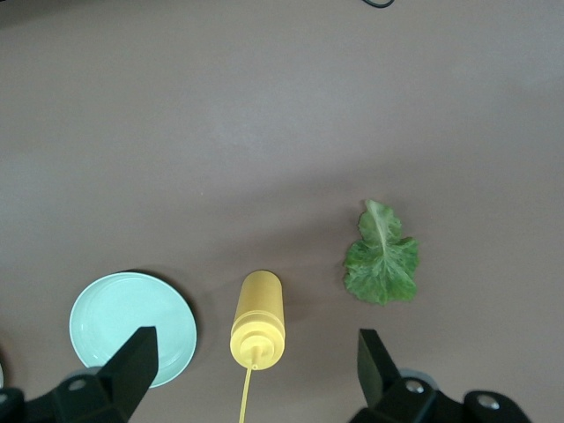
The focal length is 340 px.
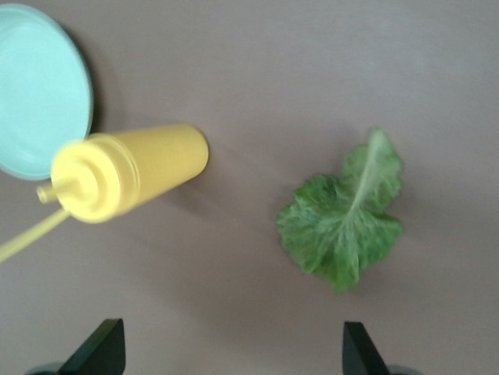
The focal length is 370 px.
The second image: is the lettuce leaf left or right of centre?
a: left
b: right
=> b
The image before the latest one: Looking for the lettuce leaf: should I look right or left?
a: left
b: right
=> b
